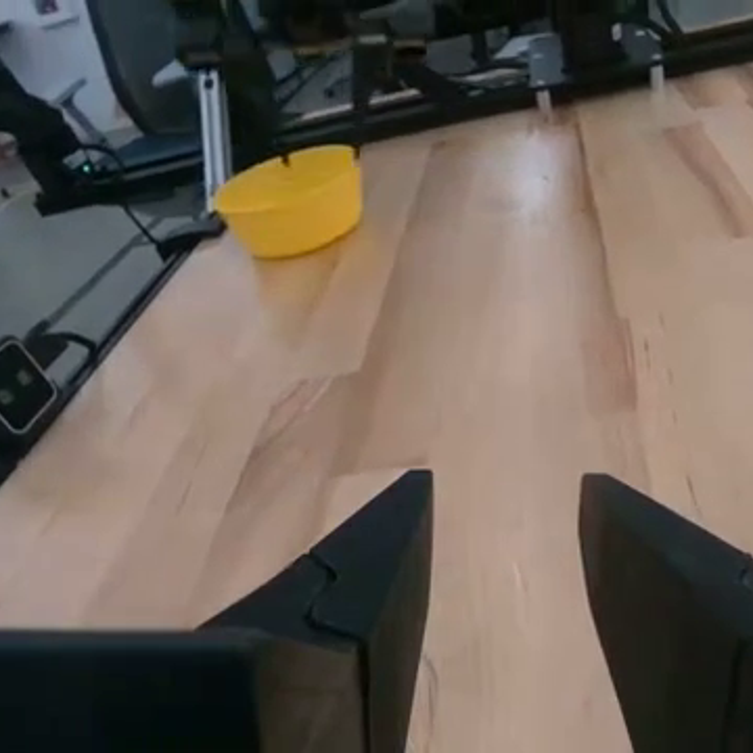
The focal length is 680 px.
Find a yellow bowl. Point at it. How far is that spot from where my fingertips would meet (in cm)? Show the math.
Where the fingertips would meet: pixel (521, 497), depth ≈ 10.9 cm
Yellow bowl: pixel (289, 206), depth ≈ 49.6 cm
Forward = object depth - fingertip depth = 49.6 - 10.9 = 38.7 cm
Right of the fingertips ≈ -13.2 cm
Down from the fingertips ≈ -14.7 cm
Distance = √(forward² + right² + down²) = √(38.7² + (-13.2)² + (-14.7)²) = 43.5 cm
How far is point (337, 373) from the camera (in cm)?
37.8
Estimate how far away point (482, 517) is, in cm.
26.9
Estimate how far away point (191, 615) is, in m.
0.264
